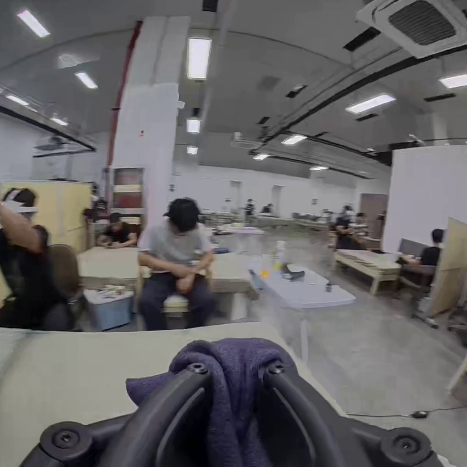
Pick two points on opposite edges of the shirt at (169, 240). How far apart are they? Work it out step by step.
True span: about 52.2 cm
Edges: (141, 236), (210, 247)
Apparent span = sqrt((210 - 141)^2 + (247 - 236)^2) = 70 px
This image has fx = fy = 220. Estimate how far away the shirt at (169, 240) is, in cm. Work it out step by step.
Depth = focal length * true span / apparent span = 220 * 52.2 / 70 = 164.1 cm
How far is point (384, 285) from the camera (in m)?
3.523
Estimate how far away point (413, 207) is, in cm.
407.0
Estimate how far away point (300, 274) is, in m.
1.260
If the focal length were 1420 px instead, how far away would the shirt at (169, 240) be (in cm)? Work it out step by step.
Depth = focal length * true span / apparent span = 1420 * 52.2 / 70 = 1058.9 cm
